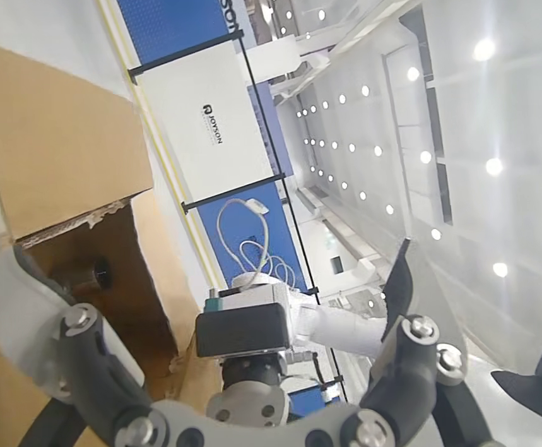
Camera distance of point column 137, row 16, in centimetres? 267.7 cm
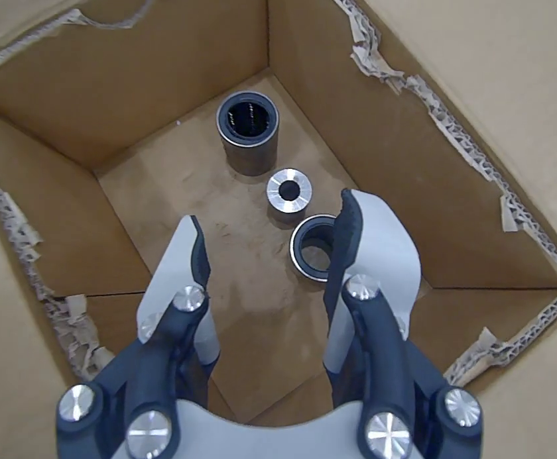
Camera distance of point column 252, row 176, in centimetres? 31.6 cm
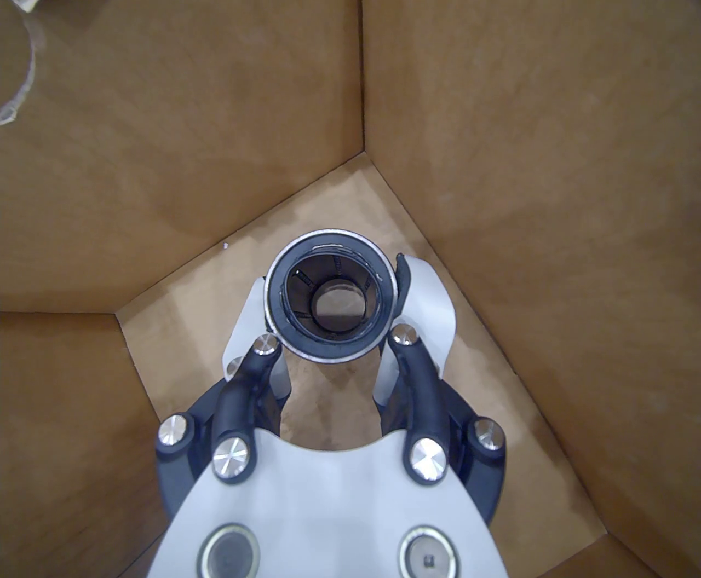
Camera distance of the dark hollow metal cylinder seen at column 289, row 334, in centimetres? 9.7 cm
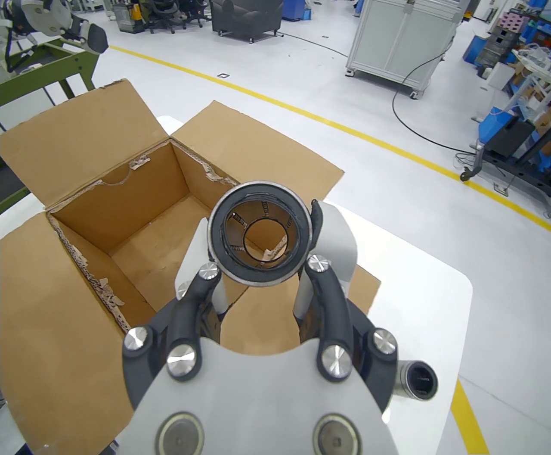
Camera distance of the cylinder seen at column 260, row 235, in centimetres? 38.7 cm
